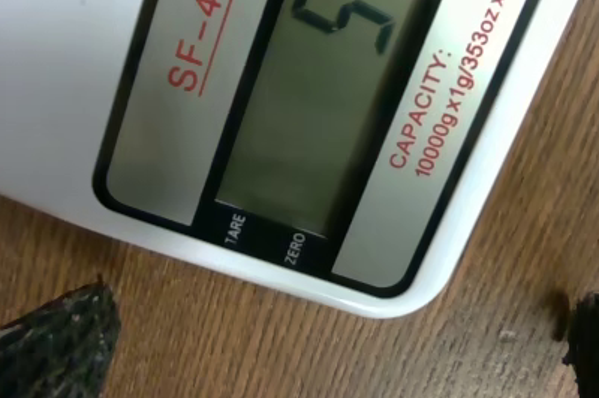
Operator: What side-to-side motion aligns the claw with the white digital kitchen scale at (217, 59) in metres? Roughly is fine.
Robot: 0.02 m left.
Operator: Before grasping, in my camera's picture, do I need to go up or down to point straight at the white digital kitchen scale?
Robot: Move up in the image.
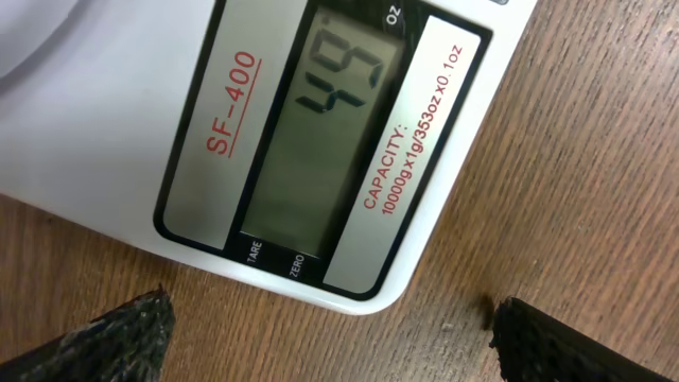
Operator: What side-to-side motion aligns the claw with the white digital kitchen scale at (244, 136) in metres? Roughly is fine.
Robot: 0.02 m left.
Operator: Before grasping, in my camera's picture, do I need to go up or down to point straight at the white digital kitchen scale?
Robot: Move up in the image.
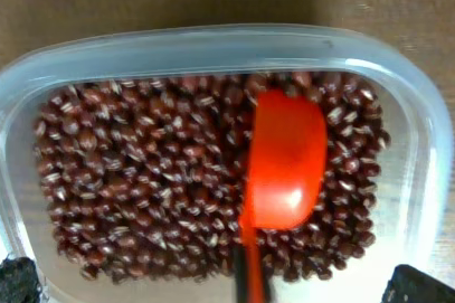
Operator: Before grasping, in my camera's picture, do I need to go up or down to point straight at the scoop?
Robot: Move up in the image.
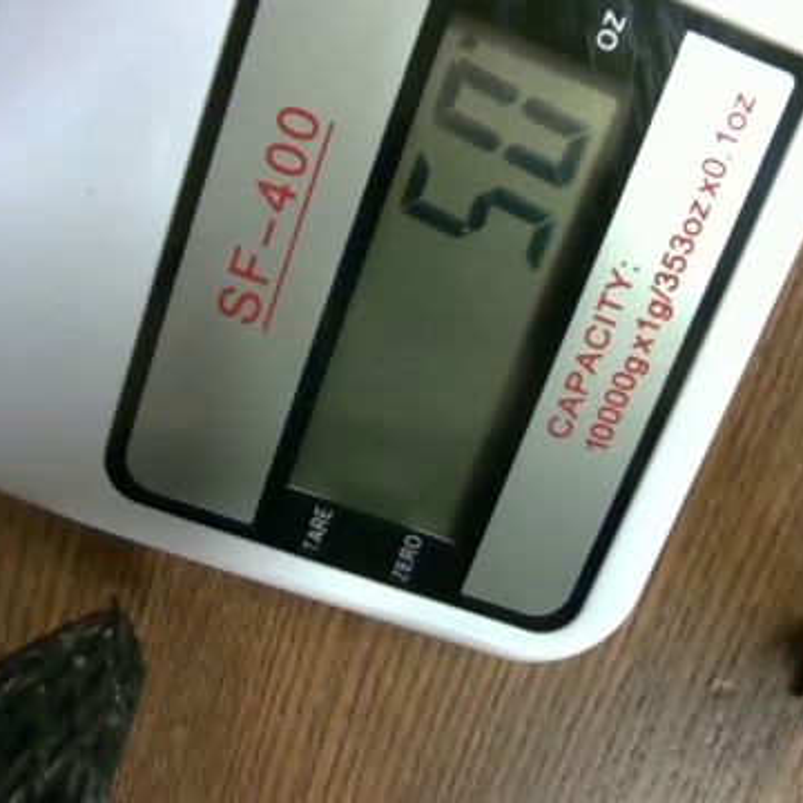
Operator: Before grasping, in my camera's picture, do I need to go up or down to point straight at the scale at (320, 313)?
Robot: Move up in the image.
